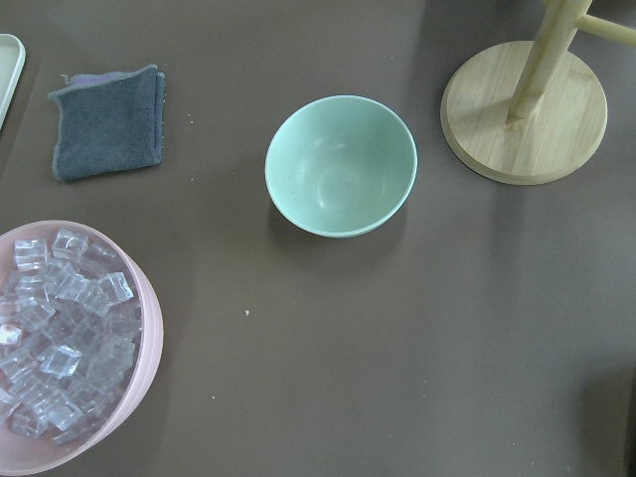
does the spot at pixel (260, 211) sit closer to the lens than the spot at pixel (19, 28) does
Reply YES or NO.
YES
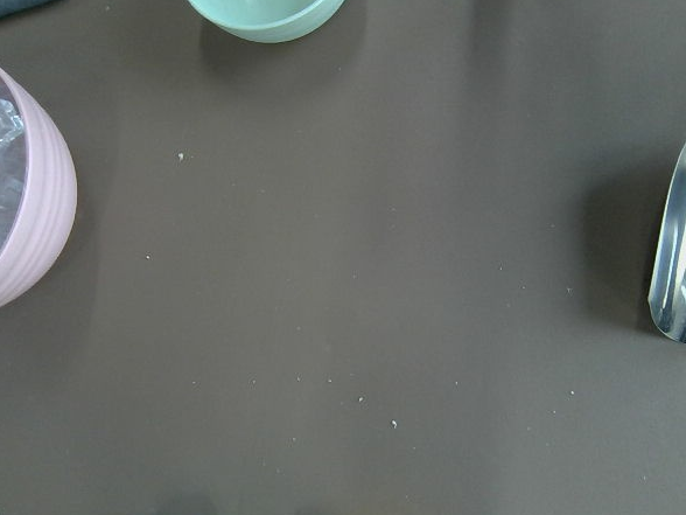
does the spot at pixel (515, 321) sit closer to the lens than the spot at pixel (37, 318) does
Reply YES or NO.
YES
